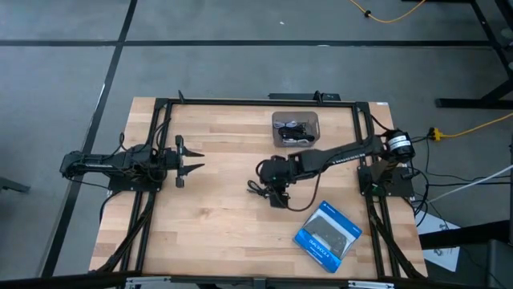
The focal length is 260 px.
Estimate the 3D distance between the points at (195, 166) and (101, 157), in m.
0.321
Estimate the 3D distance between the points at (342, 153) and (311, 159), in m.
0.086
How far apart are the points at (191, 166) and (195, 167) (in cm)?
1.4
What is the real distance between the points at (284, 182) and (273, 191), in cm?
6.4
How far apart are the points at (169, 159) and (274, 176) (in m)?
0.341
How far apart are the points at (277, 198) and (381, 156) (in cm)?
33.8
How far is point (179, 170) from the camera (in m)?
0.872
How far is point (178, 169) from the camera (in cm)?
86.9
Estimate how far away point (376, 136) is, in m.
0.671
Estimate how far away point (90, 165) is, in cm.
87.6
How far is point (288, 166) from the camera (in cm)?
75.6
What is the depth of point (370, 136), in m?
0.676
